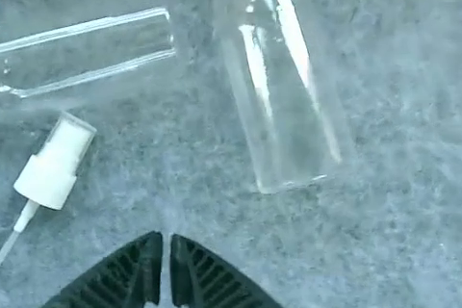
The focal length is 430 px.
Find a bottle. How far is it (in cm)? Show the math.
Location: (278, 63)
Edge pixels: (226, 70), (323, 44)
Apparent size = √((323 − 226)² + (70 − 44)²) = 100 px
Actual size ≈ 4.7 cm
Depth = focal length × actual size / apparent size = 430 × 4.7 / 100 = 20.2 cm
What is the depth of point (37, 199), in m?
0.186
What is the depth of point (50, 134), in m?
0.197
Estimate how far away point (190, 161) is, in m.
0.203
